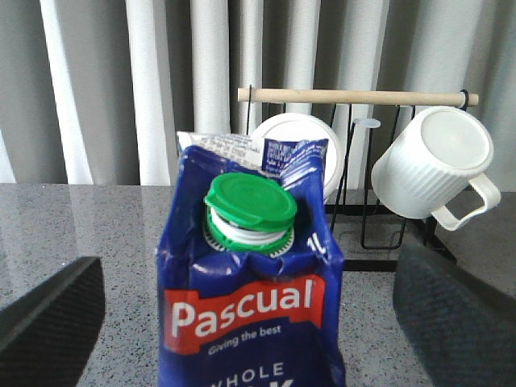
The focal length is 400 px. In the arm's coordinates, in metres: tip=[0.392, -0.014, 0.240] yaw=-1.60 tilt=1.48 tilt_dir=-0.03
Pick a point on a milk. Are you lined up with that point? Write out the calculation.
Milk: pixel (254, 315)
Where the gripper would land if lowered vertically: (252, 350)
Gap right in the picture ≈ 0.001 m
Gap up in the picture ≈ 0.006 m
Picture right, in the arm's axes = (cos(yaw), sin(yaw)) = (cos(-1.60), sin(-1.60)) = (-0.029, -1.000)
Picture up, in the arm's axes = (-sin(yaw), cos(yaw)) = (1.000, -0.029)
Move = gap right × picture right + gap up × picture up = 0.001 × (-0.029, -1.000) + 0.006 × (1.000, -0.029) = (0.006, -0.001) m
Target = tip + move = (0.392, -0.014) + (0.006, -0.001) = (0.398, -0.015) m
Length of the move = √(0.006² + (-0.001)²) = 0.006 m
Lined up (within 0.02 m)? 0.006 < 0.02, so yes
